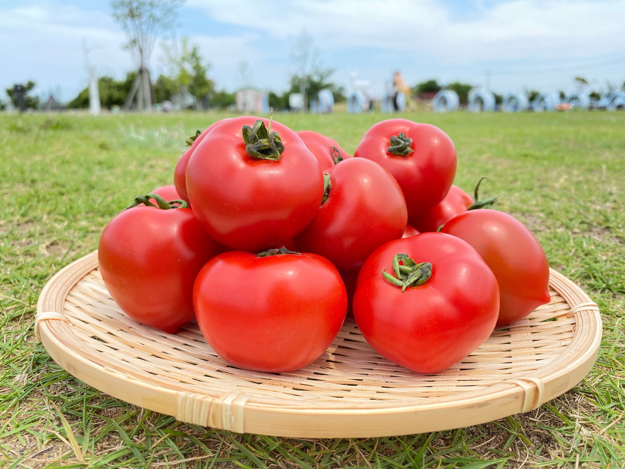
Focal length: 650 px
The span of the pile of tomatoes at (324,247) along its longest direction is 239 millimeters.
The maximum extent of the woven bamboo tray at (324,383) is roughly 272 millimeters.
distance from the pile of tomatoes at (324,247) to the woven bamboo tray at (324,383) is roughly 79 millimeters
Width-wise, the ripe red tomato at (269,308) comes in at 76 millimeters.
